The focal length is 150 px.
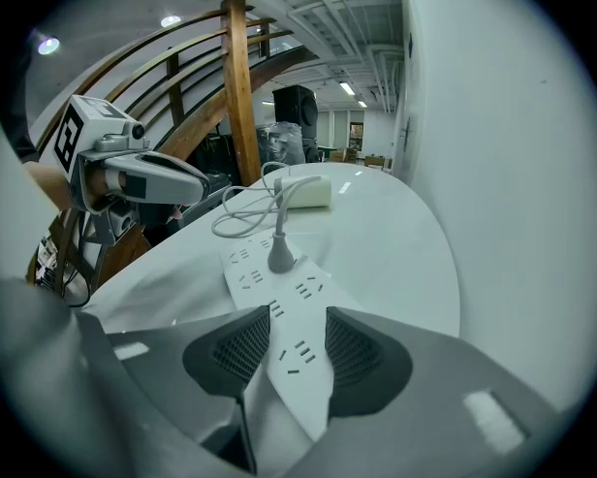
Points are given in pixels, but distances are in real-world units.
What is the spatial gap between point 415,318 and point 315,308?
4.35 inches

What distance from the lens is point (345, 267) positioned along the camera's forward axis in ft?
0.600

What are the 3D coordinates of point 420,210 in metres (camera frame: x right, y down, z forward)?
(0.287, -0.065, 0.285)

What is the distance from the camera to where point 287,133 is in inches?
55.13

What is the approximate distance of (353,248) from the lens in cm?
20.8

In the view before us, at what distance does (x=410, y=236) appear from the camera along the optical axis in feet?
0.715

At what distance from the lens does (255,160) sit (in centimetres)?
116.0

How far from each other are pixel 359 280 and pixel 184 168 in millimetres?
240

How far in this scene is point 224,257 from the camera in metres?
0.172

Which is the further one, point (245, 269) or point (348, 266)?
point (348, 266)

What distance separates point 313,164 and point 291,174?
21.5cm

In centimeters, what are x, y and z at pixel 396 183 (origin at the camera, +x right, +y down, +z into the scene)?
(34.0, -19.0, 43.3)

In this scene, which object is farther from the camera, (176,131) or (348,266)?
(176,131)

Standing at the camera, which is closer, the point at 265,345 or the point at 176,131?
the point at 265,345

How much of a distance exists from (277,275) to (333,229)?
143 millimetres

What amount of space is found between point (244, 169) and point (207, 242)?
1155mm

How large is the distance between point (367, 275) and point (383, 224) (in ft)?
0.432

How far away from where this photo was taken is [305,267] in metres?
0.152

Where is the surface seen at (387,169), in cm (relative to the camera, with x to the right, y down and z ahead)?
(219.2, -171.9, 309.5)

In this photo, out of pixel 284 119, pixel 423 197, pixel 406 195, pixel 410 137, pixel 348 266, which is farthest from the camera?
pixel 284 119

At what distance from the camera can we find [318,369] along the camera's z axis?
0.258 feet

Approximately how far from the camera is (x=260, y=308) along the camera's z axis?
0.106 meters

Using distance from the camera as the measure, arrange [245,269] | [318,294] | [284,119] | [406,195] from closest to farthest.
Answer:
[318,294], [245,269], [406,195], [284,119]
